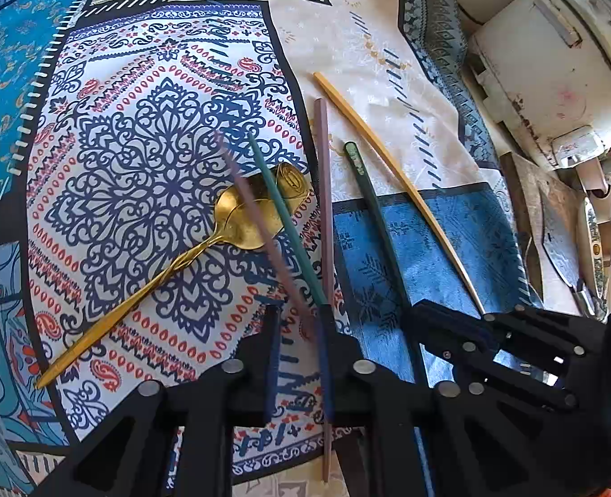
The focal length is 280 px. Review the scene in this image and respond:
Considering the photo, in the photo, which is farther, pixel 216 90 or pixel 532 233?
pixel 532 233

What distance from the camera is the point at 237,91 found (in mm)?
143

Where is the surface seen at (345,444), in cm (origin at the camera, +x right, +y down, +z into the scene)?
(2.4, 11.6, 13.3)

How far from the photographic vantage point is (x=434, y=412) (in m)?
0.062

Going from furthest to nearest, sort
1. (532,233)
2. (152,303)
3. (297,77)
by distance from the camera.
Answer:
(532,233) > (297,77) > (152,303)

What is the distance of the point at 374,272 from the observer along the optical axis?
0.157 metres

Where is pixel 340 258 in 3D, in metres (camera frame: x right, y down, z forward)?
(0.019, 0.005, 0.150)

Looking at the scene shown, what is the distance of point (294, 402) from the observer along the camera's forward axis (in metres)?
0.127

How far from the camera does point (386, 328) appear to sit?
0.154 metres

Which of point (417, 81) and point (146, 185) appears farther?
point (417, 81)

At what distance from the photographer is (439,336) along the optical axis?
0.128 m

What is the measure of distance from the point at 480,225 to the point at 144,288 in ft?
0.809

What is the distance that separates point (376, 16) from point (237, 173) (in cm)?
26.3

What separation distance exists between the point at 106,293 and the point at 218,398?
0.082 metres

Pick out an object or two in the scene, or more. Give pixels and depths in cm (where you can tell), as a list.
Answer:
- mauve chopstick [262, 232]: 13.2 cm
- gold spoon [191, 255]: 11.9 cm
- white box [546, 68]
- teal chopstick [285, 220]: 13.4 cm

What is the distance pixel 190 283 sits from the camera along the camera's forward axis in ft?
0.394

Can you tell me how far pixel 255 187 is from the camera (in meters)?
0.134

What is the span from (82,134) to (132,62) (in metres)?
0.060
